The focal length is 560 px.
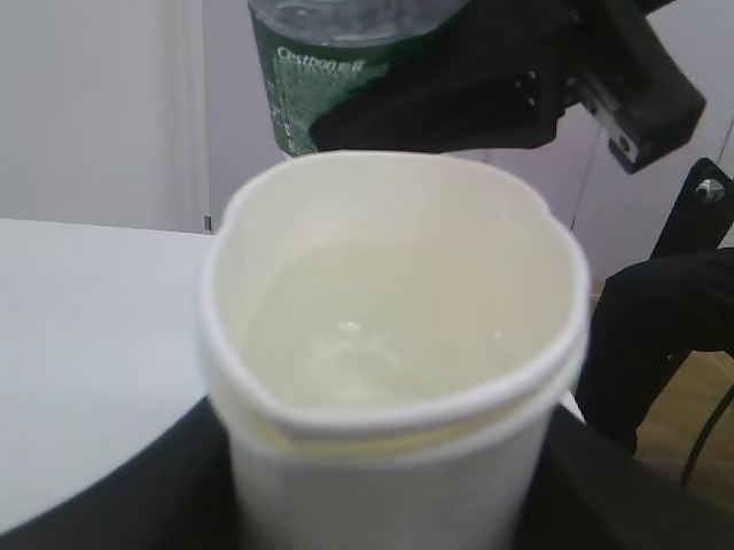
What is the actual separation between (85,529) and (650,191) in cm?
190.0

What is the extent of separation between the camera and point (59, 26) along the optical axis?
78.8 centimetres

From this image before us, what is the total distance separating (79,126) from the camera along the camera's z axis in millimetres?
872

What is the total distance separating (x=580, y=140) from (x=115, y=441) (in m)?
1.605

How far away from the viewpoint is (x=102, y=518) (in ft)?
0.219

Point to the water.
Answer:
(367, 337)

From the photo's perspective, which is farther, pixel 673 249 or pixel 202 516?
pixel 673 249

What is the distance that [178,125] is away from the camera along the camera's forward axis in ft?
4.139

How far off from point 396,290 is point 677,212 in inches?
46.32

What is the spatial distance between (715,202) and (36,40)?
3.922ft

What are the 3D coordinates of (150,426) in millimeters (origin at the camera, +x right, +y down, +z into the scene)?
(-117, 92, 307)

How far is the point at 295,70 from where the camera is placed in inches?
5.81

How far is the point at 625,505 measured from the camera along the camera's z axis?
2.71 inches

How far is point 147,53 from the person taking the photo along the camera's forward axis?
1.068m

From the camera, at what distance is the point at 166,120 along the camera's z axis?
1.195 m

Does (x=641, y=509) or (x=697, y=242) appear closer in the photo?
(x=641, y=509)

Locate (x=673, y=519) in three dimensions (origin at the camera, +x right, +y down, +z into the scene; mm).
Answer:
(35, 30, 65)

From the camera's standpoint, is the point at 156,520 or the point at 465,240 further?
the point at 465,240
